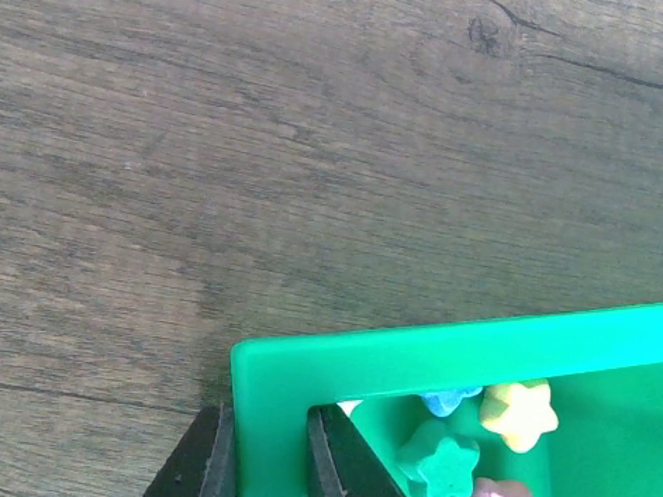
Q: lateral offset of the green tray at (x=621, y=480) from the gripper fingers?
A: 0.093 metres to the right
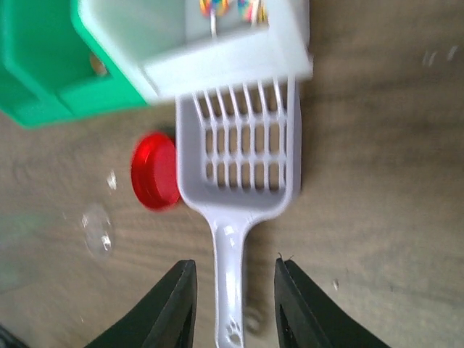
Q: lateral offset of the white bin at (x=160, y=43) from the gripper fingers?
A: 0.054 metres to the left
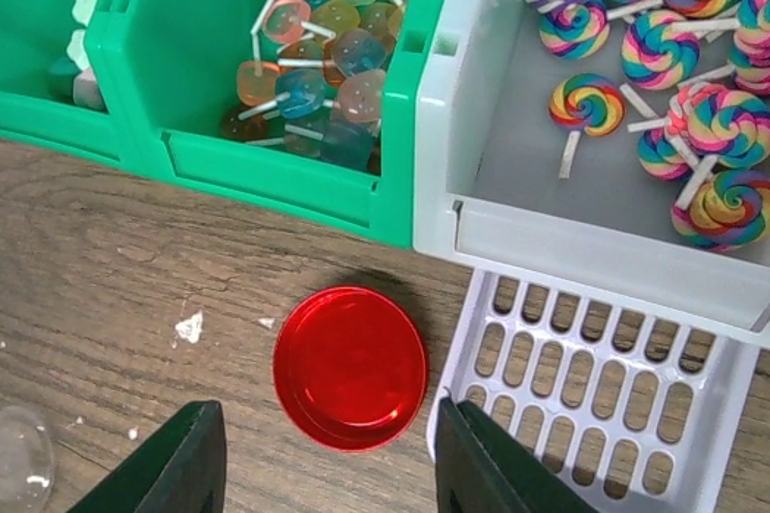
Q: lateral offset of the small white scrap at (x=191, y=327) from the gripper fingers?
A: 0.065 metres to the left
